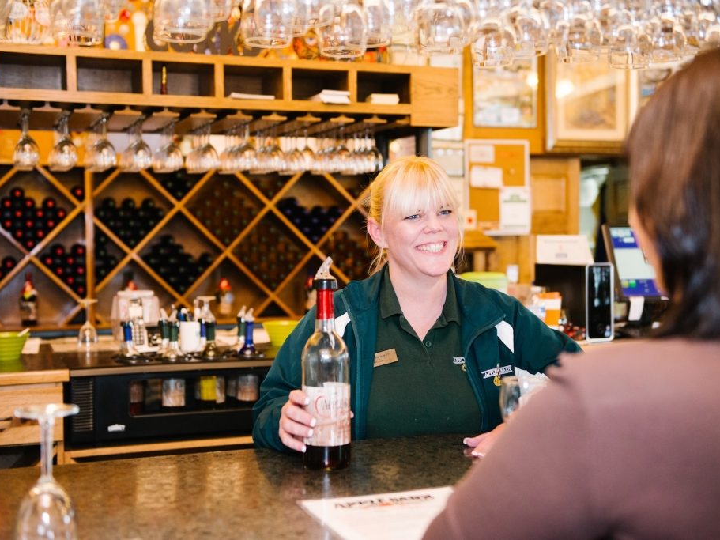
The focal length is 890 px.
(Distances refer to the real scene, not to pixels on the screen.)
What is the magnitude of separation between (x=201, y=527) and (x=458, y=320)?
44.8 inches

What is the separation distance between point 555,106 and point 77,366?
459 centimetres

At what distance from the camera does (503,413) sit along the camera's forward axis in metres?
1.60

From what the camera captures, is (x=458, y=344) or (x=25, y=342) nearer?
(x=458, y=344)

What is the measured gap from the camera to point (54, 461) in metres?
3.85

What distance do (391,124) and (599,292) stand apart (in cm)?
143

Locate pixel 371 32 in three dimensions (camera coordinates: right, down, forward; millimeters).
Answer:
(37, -785, 2924)

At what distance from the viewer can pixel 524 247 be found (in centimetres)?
726

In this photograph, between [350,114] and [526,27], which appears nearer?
[526,27]

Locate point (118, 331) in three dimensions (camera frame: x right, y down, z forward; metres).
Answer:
(-1.33, 0.34, 4.88)

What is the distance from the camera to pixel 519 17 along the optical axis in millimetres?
3220

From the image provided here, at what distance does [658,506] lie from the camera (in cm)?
84

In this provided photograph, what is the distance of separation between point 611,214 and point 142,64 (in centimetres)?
505

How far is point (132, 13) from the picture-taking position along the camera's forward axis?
16.5ft

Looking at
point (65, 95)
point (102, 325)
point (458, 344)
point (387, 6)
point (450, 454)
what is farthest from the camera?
point (102, 325)

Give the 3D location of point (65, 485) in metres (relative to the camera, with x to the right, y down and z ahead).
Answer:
(-0.54, 0.40, 1.64)

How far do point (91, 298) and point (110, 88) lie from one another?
135 cm

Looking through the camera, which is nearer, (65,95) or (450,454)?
(450,454)

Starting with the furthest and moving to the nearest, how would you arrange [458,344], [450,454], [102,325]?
[102,325]
[458,344]
[450,454]

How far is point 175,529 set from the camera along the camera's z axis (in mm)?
1397

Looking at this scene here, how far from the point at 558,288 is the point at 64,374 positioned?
2744 millimetres

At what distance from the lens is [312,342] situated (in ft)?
5.69

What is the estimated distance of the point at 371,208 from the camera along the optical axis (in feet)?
8.70
